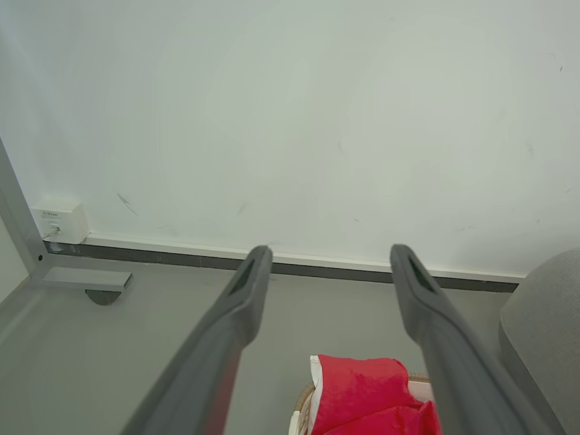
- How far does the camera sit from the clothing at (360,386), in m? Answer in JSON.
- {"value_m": 0.423}
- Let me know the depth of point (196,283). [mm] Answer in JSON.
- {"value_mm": 781}
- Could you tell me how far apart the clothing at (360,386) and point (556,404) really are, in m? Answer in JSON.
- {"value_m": 0.355}
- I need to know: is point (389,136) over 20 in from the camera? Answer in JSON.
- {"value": true}
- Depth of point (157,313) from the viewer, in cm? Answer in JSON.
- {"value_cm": 69.2}
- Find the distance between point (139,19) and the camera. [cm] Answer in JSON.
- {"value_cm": 54.7}
